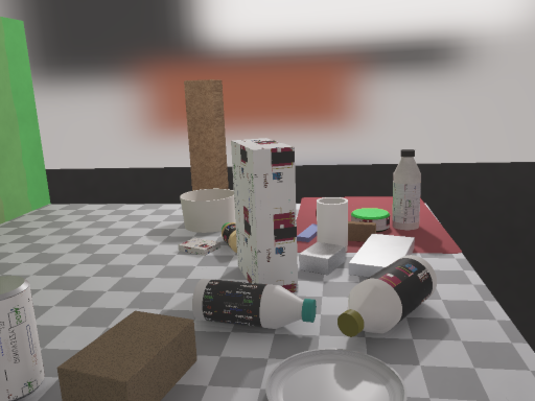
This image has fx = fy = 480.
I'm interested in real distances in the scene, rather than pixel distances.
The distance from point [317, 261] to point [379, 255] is 112 millimetres.
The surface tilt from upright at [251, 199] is 0 deg.
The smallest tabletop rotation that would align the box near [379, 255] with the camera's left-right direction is 65 deg.
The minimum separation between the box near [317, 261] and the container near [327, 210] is 19 millimetres.
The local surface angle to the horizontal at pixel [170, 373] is 90 deg.
